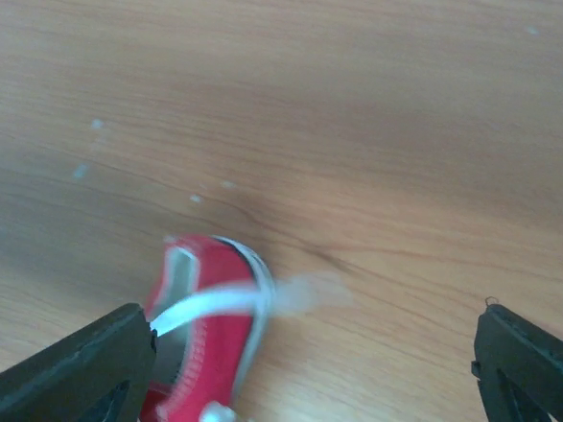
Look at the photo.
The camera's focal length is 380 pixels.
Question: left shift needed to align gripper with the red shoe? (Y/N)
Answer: Y

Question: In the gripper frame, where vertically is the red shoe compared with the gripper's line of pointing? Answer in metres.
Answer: 0.073 m down

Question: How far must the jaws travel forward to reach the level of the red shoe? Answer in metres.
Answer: approximately 0.051 m

